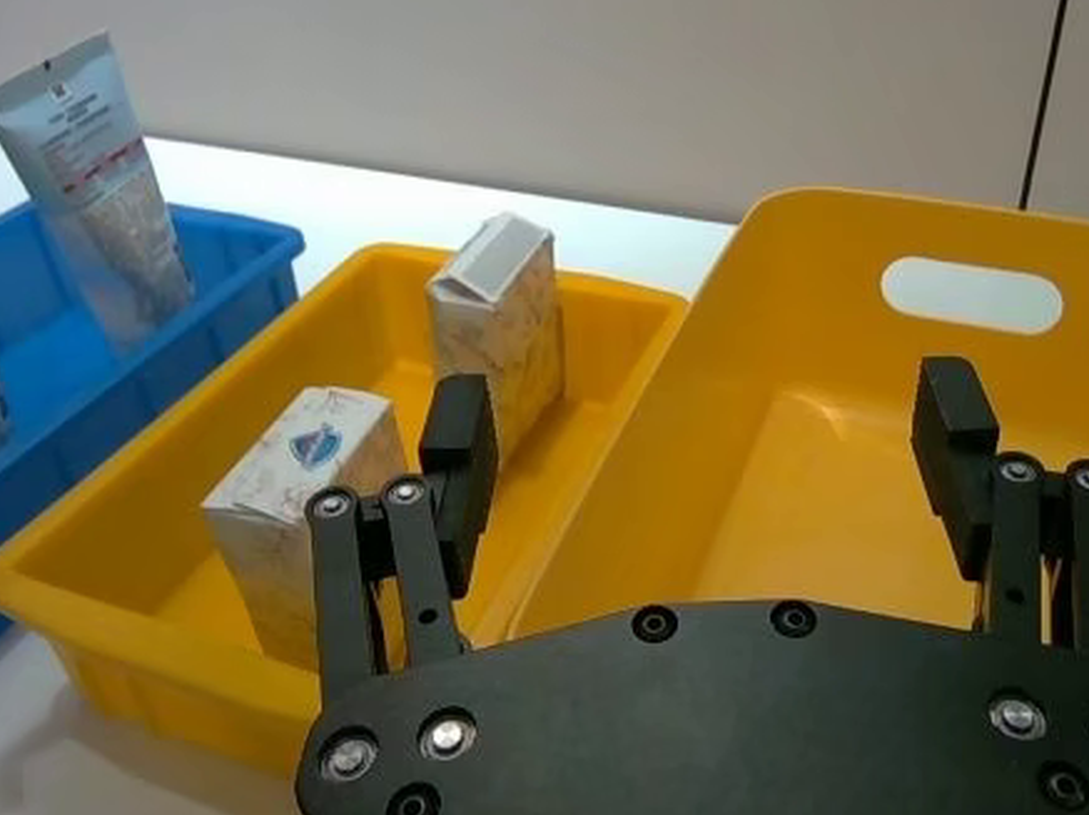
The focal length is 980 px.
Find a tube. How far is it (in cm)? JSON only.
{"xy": [68, 128], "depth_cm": 40.1}
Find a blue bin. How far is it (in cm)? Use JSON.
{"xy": [78, 400], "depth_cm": 39.6}
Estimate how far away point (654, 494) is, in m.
0.360
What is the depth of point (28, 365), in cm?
53.1
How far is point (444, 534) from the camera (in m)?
0.153
